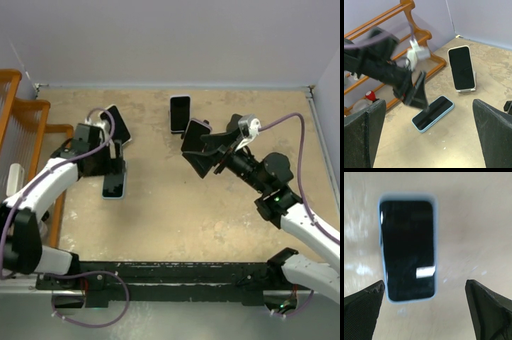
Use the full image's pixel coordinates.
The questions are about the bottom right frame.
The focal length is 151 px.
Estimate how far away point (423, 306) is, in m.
0.246
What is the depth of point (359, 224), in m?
0.188
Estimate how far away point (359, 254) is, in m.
0.198
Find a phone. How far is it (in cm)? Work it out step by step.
Pixel: (407, 249)
Opposite edges: (407, 192), (407, 302)
Apparent size = 302 - 192 = 110 px
True size ~ 15.6 cm
Distance from the camera = focal length * true size / apparent size = 151 * 15.6 / 110 = 21.4 cm
